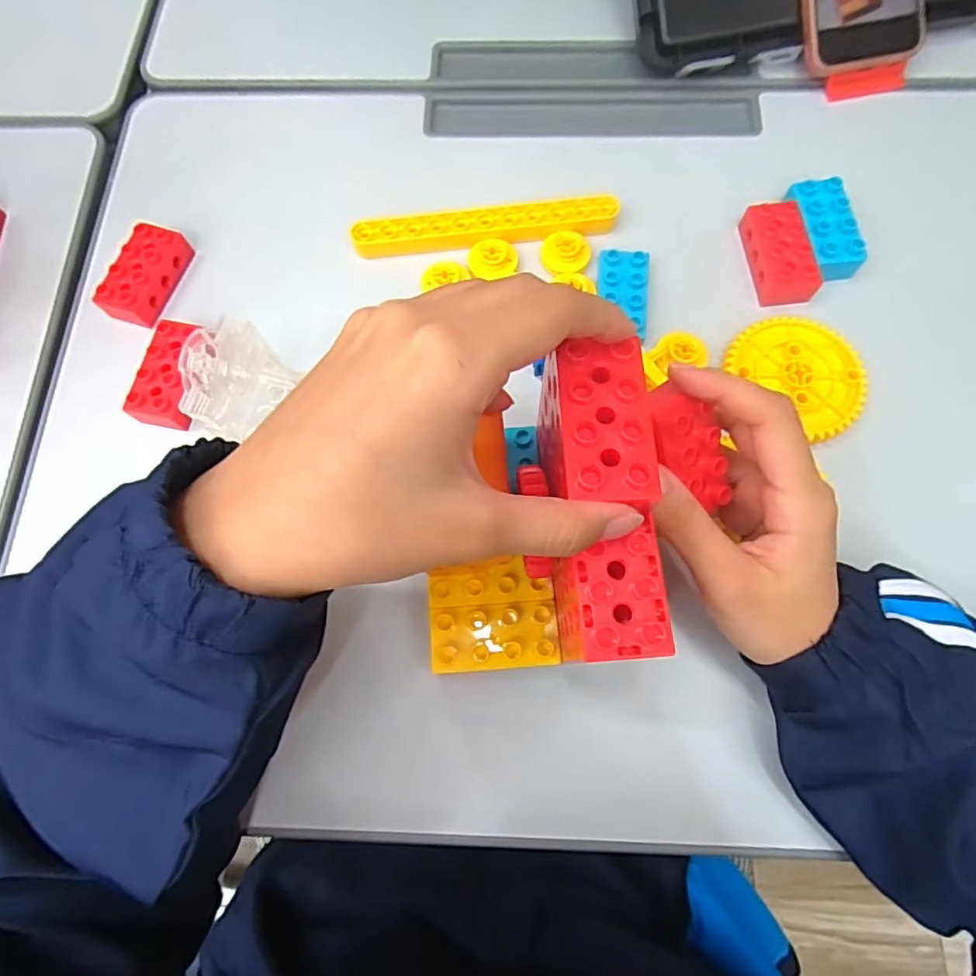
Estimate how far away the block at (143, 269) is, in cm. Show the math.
Opposite edges: (172, 229), (118, 320)
Physical span ≈ 6.8 cm
Span in the image = √((172 - 118)² + (320 - 229)²) = 106 px
Focal length ≈ 580 px
Distance from the camera = focal length · physical span / span in the image = 580 · 6.8 / 106 = 37.2 cm
